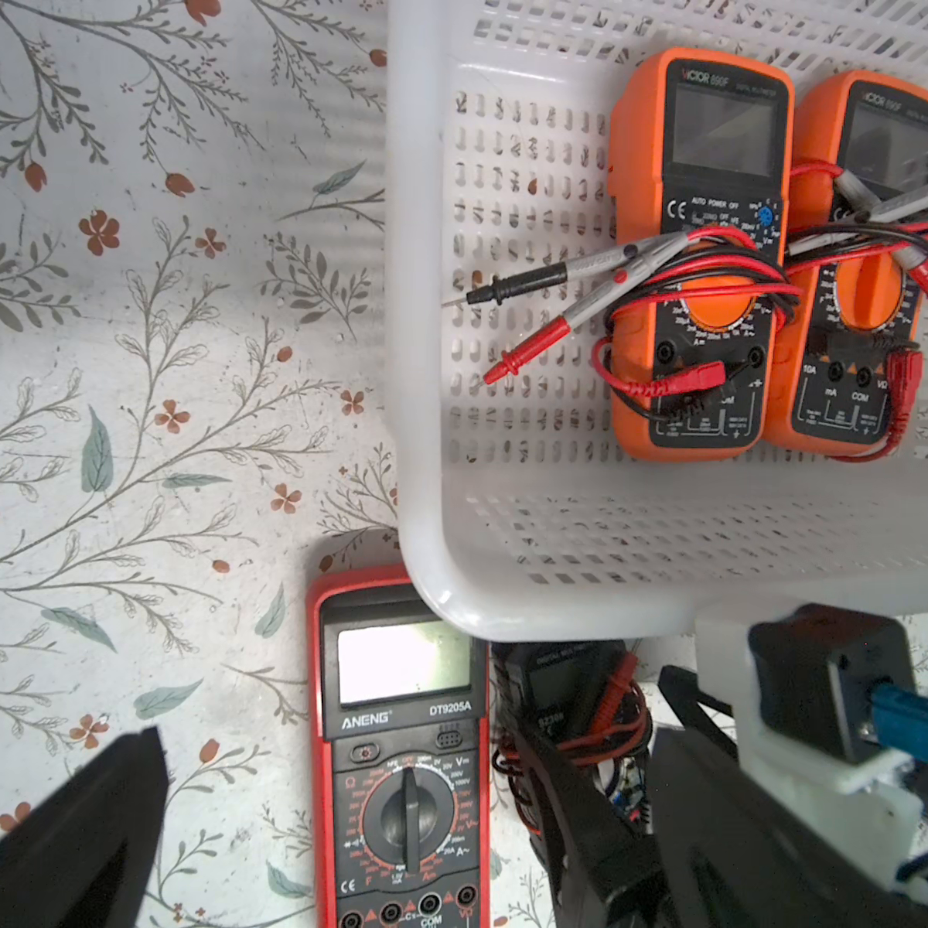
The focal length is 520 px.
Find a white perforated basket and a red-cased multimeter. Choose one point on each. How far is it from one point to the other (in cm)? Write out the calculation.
White perforated basket: at (557, 539), depth ~ 22.0 cm
Red-cased multimeter: at (397, 671), depth ~ 24.0 cm
Gap in the image plane ~ 9.0 cm
Depth gap = 24.0 - 22.0 = 2.0 cm
Distance = sqrt(gap in the image plane**2 + depth gap**2) = sqrt(9.0**2 + 2.0**2) = 9.2 cm
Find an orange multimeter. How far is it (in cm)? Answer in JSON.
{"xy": [872, 124], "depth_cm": 25.9}
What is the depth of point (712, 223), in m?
0.238
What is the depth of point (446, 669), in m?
0.245
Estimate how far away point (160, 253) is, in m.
0.232
